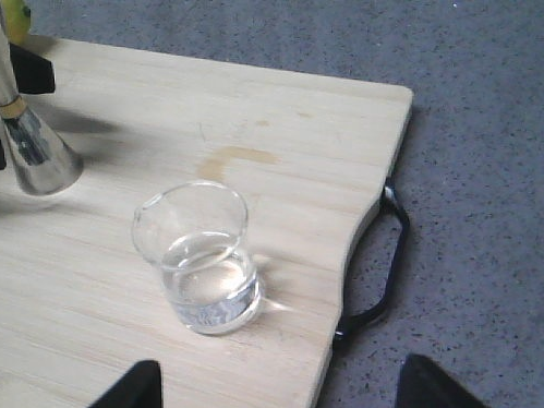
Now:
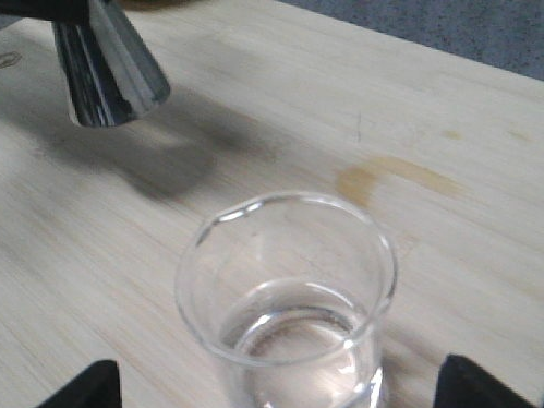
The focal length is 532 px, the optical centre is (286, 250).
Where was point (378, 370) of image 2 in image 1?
[255, 272]
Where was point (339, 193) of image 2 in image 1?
[202, 179]
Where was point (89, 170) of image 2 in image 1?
[11, 209]
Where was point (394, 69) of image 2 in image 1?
[213, 84]
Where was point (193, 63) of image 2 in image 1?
[59, 109]
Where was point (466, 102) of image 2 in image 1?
[266, 98]
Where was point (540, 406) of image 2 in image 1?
[344, 264]
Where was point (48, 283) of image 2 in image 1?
[18, 291]
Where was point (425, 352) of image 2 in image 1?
[279, 256]
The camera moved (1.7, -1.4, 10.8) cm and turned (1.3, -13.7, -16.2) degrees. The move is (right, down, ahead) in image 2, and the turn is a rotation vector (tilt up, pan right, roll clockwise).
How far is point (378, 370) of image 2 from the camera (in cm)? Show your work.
Match in image 1: (255, 272)
Lens distortion: small
Without the rotation = (255, 272) rotated by (-1.3, 13.7, 16.2) degrees = (375, 293)
Shift in y = 293 - 370 = -77 px
Pixels from centre = 293 - 250 = 43 px
Depth = (focal length * move down - pixels from centre * move ahead) / shift = (532 * (-1.4) - 43 * 10.8) / (-77) = (-744.8 - 464.4) / (-77) = -1209.2 / (-77) = 15.7 cm
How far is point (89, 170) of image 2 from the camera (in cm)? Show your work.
Match in image 1: (11, 209)
Lens distortion: small
Without the rotation = (11, 209) rotated by (-1.3, 13.7, 16.2) degrees = (174, 172)
Shift in x = 174 - 89 = 85 px
Pixels from centre = 174 - 286 = -112 px
Depth = (focal length * move right - pixels from centre * move ahead) / shift = (532 * 1.7 - (-112) * 10.8) / 85 = (904.4 - (-1209.6)) / 85 = 2114 / 85 = 24.9 cm
